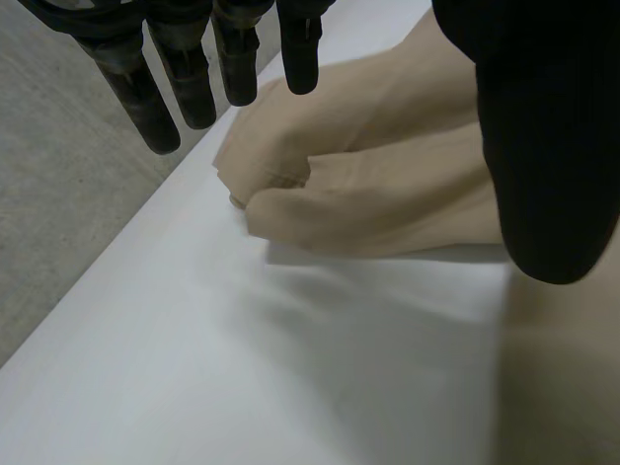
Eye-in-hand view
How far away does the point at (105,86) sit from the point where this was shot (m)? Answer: 0.564 metres
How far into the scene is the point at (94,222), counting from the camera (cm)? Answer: 57.1 centimetres
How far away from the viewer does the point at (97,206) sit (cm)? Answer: 57.1 centimetres
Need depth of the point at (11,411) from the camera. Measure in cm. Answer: 42.1 centimetres
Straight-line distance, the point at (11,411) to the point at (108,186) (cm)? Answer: 30.9 centimetres
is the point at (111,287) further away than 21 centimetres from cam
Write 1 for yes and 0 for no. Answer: 1
